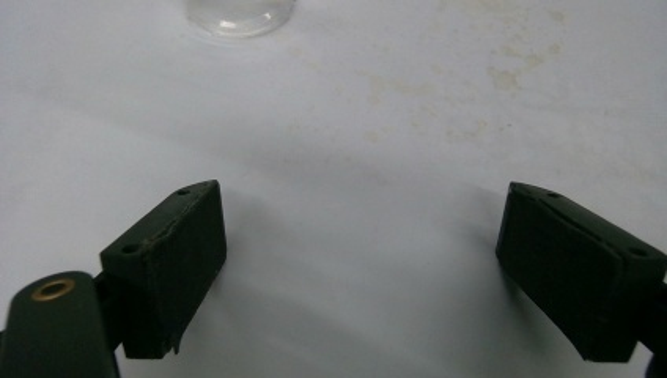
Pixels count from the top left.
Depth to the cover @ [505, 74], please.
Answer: 5.4 inches
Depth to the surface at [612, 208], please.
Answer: 4.3 inches
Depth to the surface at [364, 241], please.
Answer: 4.1 inches
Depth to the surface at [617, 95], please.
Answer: 5.2 inches
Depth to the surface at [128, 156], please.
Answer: 4.6 inches
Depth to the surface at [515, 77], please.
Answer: 5.3 inches
